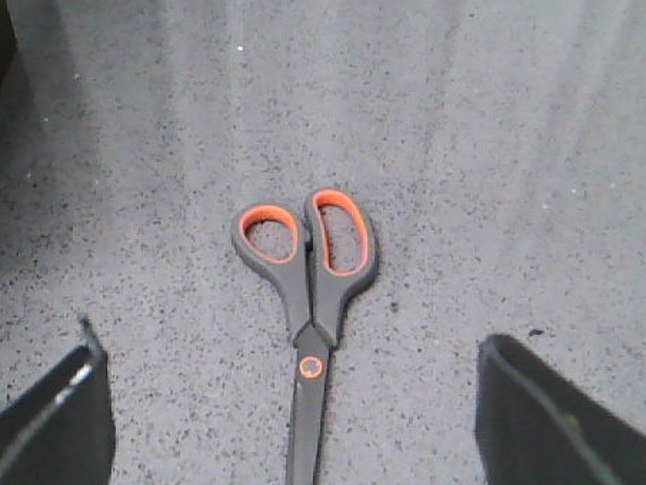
**Question:** closest to cam between the surface at [202, 415] and the surface at [267, 168]?
A: the surface at [267, 168] B: the surface at [202, 415]
**Answer:** B

**Question:** Which is nearer in depth, the surface at [573, 235] or the surface at [375, 445]?
A: the surface at [375, 445] B: the surface at [573, 235]
**Answer:** A

**Question:** Along the viewing direction, how far away is the surface at [202, 447]?
A: 1.5 inches B: 5.9 inches C: 11.9 inches D: 3.0 inches
**Answer:** C

**Question:** Out of the surface at [217, 255] and the surface at [196, 431], which is closer in?
A: the surface at [217, 255] B: the surface at [196, 431]
**Answer:** B

